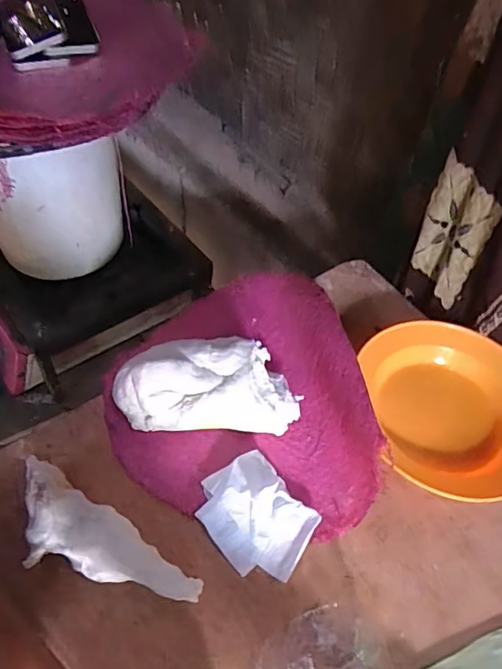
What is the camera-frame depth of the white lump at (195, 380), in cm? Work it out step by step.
Opposite edges: (111, 392), (301, 397)
Actual size parallel to the image plane ≈ 20.0 cm
Size in the image = √((301 - 111)² + (397 - 392)²) = 190 px
Focal length ≈ 490 px
Distance = focal length · actual size / size in the image = 490 · 20.0 / 190 = 51.6 cm
